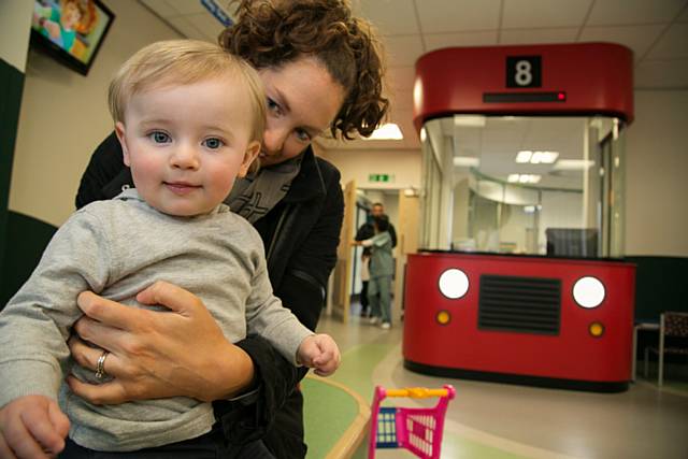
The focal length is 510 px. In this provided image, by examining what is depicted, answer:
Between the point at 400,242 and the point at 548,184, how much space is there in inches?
185

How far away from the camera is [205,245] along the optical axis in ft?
2.59

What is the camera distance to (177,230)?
77 centimetres

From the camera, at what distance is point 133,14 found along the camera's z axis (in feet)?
13.9

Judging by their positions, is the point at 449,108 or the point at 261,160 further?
the point at 449,108

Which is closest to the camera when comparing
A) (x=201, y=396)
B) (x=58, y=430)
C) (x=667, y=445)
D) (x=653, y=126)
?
(x=58, y=430)

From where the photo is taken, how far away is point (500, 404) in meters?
3.42

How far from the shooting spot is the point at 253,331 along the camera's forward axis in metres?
0.95

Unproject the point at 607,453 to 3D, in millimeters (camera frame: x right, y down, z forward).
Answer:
(1378, 1167, 2643)

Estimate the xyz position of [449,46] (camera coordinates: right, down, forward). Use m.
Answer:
(0.97, -1.67, 4.62)

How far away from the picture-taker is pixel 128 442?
2.27 feet

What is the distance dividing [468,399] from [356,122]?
2.79 meters

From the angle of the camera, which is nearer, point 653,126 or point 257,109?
point 257,109

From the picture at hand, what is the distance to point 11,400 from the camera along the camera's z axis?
1.83 feet

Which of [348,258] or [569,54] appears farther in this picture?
[348,258]

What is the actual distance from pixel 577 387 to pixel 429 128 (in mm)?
2436

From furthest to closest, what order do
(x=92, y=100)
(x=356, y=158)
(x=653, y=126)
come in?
1. (x=356, y=158)
2. (x=653, y=126)
3. (x=92, y=100)

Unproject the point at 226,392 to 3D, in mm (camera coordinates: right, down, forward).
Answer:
(-185, 257, 795)

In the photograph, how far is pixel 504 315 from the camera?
13.2ft

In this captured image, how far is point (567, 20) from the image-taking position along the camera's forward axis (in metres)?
4.15

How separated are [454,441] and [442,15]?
128 inches

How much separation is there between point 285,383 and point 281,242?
12.6 inches

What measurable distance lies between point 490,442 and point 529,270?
66.1 inches
